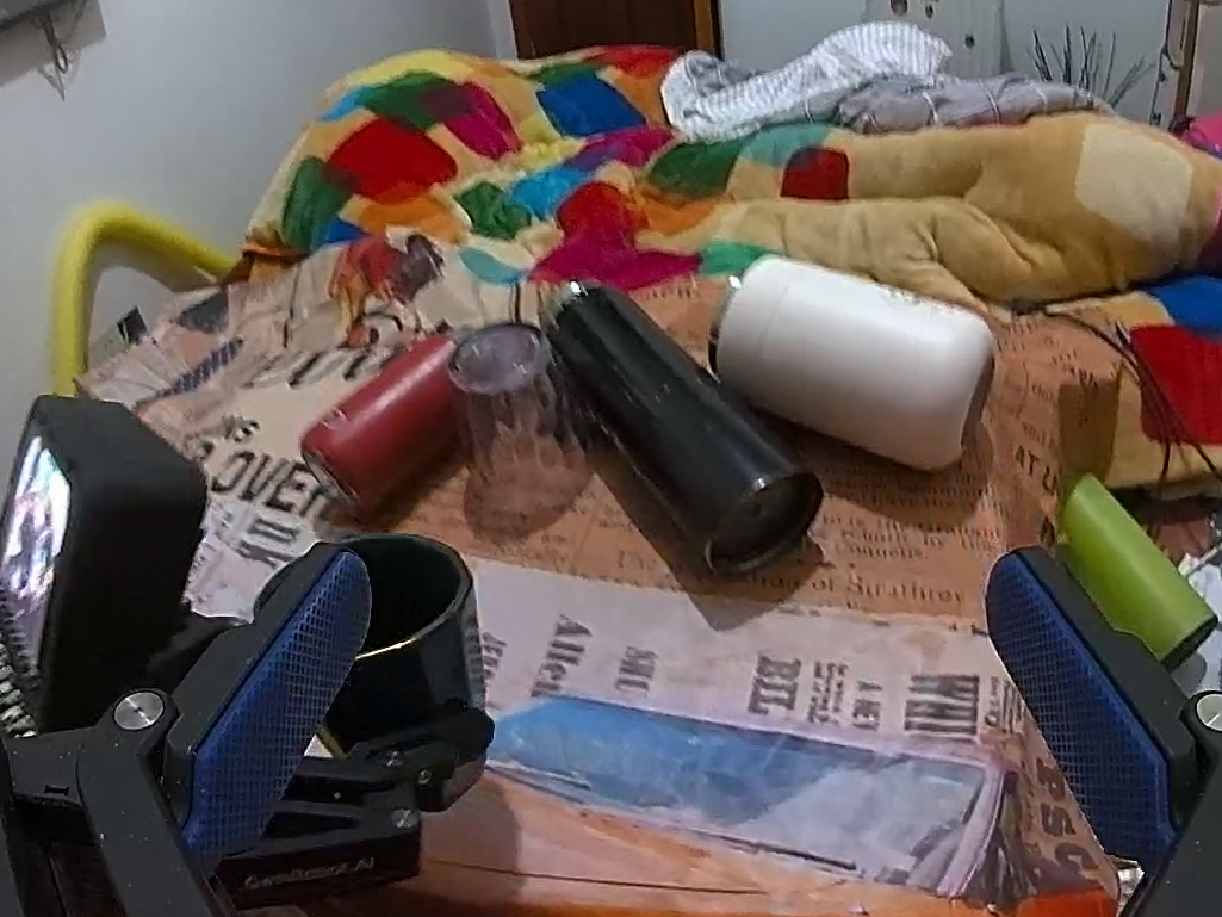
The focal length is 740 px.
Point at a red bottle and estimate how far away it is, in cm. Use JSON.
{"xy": [398, 423], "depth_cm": 38.2}
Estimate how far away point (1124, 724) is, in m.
0.07
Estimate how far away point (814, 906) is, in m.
0.21
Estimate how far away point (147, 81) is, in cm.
125.1
